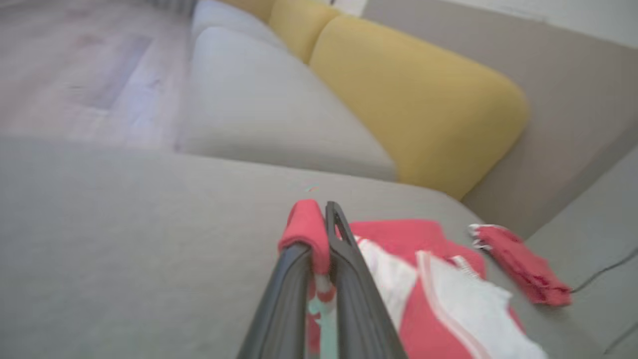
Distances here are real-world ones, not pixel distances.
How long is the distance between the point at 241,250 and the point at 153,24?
8.464 ft

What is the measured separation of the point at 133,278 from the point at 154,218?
61 millimetres

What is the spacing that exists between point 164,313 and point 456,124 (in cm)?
73.7

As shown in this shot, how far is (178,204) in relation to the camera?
0.237m

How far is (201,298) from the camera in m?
0.176

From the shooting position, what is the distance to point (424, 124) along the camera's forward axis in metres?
0.722

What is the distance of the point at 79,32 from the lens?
129.0cm

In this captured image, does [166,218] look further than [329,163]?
No

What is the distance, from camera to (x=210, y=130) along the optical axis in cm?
48.2

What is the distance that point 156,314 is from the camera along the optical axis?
15.8cm

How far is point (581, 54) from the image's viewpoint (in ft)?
2.122

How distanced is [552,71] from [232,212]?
100.2 centimetres

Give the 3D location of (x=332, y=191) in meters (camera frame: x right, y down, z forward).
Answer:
(0.021, 0.002, 0.380)

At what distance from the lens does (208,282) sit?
0.616ft

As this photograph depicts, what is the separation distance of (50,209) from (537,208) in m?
1.032

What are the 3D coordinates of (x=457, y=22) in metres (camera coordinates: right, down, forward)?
(0.581, -0.705, 0.992)

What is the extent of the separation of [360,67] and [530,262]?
912 millimetres

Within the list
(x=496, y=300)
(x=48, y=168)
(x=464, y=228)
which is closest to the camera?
(x=48, y=168)

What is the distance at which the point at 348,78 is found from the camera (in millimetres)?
1081

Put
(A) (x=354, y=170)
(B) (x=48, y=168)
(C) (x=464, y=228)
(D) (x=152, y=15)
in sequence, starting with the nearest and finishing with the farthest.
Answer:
1. (B) (x=48, y=168)
2. (C) (x=464, y=228)
3. (A) (x=354, y=170)
4. (D) (x=152, y=15)

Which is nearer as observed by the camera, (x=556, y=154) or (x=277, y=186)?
(x=277, y=186)

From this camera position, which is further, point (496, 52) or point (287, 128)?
point (496, 52)

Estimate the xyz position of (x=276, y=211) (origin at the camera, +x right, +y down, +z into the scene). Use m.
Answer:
(-0.050, 0.025, 0.286)
